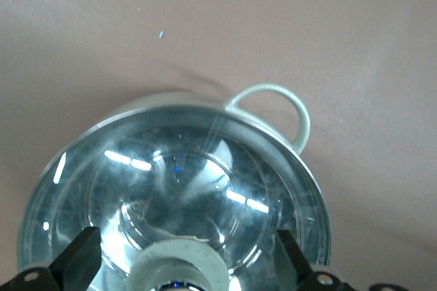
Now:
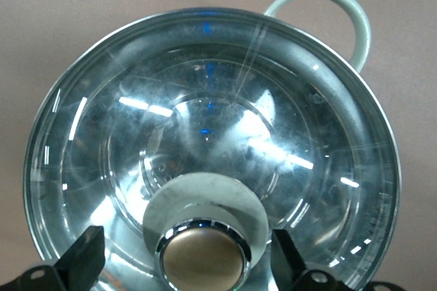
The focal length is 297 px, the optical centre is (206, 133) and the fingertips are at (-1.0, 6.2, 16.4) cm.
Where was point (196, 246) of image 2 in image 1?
out of view
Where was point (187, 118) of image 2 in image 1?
[163, 171]
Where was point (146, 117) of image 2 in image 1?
[128, 171]
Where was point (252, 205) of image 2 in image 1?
[216, 262]
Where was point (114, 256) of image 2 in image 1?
out of view
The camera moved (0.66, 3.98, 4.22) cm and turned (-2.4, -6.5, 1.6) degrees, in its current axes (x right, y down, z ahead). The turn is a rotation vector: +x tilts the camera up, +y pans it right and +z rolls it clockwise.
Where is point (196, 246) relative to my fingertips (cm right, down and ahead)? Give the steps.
Match in image 1: out of view, so can't triangulate
Depth by eye ≈ 12.9 cm
Right of the camera = (x - centre x) * depth / focal length = (196 - 206) * 12.9 / 297 = -0.4 cm
Down from the camera = (y - centre y) * depth / focal length = (246 - 133) * 12.9 / 297 = 4.9 cm
From the fingertips = (right, down, depth) - fingertips = (-0.4, 4.9, 12.9) - (-1.0, 6.2, 16.4) = (0.6, -1.3, -3.5) cm
Would the fingertips close on that exact spot? maybe
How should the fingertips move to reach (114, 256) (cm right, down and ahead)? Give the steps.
Match in image 1: out of view, so can't triangulate
Depth by eye ≈ 20.9 cm
Right of the camera = (x - centre x) * depth / focal length = (114 - 206) * 20.9 / 297 = -6.5 cm
Down from the camera = (y - centre y) * depth / focal length = (256 - 133) * 20.9 / 297 = 8.7 cm
From the fingertips = (right, down, depth) - fingertips = (-6.5, 8.7, 20.9) - (-1.0, 6.2, 16.4) = (-5.5, 2.5, 4.5) cm
Would the fingertips close on that exact spot? no
